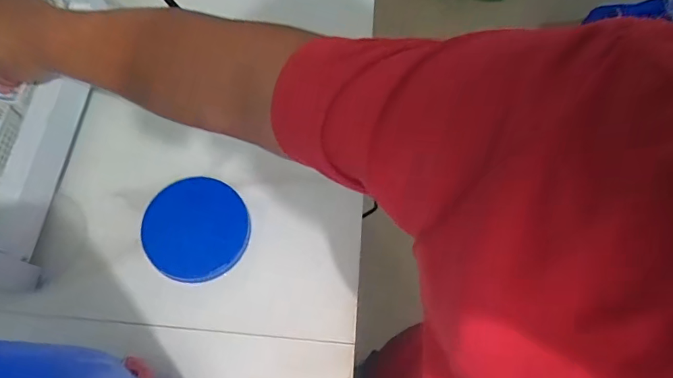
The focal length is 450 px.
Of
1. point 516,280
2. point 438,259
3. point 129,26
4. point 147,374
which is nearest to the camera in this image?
point 516,280

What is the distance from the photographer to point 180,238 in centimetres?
49.3

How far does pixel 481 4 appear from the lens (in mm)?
2051

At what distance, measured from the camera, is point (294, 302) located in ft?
1.599

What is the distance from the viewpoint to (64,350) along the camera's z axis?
1.016ft

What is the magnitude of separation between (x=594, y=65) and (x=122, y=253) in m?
0.484

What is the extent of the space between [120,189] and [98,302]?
13.1 cm

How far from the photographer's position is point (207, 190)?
0.519m

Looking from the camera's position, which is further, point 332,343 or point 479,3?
point 479,3

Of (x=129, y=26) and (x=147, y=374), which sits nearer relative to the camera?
(x=129, y=26)

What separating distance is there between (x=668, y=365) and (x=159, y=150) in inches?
19.56

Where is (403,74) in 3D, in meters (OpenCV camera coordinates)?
(0.037, -0.064, 0.251)

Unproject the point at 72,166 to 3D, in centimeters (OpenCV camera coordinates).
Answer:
(-31.3, -2.6, 51.9)

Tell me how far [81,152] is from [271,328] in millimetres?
307

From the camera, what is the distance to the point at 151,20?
0.334m

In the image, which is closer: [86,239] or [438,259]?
[438,259]

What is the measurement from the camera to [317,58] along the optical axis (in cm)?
28.1

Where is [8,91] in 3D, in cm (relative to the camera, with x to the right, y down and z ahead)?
(-36.2, -10.7, 48.1)

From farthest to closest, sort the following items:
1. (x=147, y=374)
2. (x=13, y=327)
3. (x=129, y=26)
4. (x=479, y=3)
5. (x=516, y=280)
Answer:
(x=479, y=3)
(x=13, y=327)
(x=147, y=374)
(x=129, y=26)
(x=516, y=280)

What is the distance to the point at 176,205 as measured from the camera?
0.504 meters

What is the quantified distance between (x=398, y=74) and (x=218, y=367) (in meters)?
0.360

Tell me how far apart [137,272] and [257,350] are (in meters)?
0.160

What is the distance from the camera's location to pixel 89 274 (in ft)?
1.600
